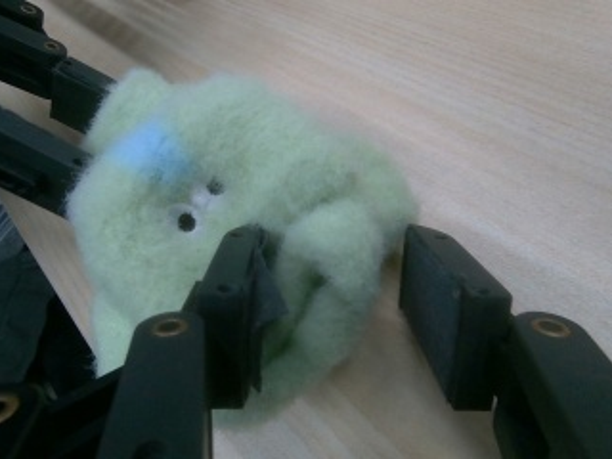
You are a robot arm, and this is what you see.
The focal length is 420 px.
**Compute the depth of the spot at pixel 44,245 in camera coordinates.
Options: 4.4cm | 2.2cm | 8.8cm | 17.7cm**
17.7cm

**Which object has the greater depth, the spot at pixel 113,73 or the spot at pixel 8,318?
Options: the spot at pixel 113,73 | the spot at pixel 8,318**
the spot at pixel 8,318

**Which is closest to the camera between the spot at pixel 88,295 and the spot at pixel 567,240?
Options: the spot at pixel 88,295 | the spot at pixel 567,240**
the spot at pixel 567,240

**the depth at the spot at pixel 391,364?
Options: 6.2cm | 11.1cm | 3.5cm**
11.1cm

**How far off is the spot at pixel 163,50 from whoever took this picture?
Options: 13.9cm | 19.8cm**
19.8cm

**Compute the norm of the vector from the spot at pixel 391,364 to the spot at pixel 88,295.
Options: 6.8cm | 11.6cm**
11.6cm

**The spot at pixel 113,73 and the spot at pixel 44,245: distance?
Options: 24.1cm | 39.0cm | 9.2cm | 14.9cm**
9.2cm

